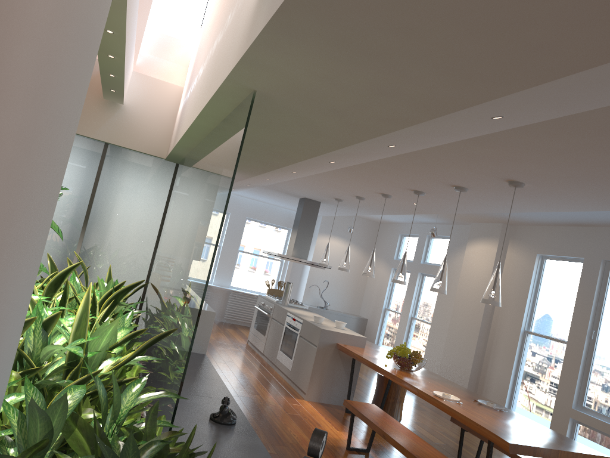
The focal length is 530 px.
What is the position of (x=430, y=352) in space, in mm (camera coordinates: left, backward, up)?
(-2001, -8429, -1963)

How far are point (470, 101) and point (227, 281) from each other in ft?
29.5

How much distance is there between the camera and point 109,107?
5.61 meters

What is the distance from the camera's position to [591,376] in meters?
5.76

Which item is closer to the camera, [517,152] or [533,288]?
[517,152]

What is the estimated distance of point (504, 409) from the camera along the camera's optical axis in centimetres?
446

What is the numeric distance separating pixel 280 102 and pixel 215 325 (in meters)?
7.75

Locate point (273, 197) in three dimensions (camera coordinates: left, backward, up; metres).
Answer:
(0.56, -9.34, 0.56)

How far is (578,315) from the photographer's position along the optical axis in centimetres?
602

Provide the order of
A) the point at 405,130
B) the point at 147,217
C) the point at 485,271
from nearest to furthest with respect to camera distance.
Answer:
1. the point at 405,130
2. the point at 147,217
3. the point at 485,271

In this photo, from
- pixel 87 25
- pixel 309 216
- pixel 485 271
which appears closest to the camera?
pixel 87 25

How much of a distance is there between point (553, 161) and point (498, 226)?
4.20m

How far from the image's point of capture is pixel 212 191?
2.99 m

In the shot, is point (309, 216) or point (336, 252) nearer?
point (309, 216)

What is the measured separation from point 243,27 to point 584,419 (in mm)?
5469

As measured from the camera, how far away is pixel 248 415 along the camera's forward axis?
4982 millimetres

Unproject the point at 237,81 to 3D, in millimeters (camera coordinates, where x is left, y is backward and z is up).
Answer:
(319, -2490, 695)

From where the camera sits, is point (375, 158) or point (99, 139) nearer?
point (375, 158)

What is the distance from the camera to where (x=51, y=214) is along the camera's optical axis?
5.55 feet

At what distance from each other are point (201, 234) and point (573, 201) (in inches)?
123

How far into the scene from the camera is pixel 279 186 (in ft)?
25.5

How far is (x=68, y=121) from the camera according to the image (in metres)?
1.65

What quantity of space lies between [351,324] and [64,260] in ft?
20.4
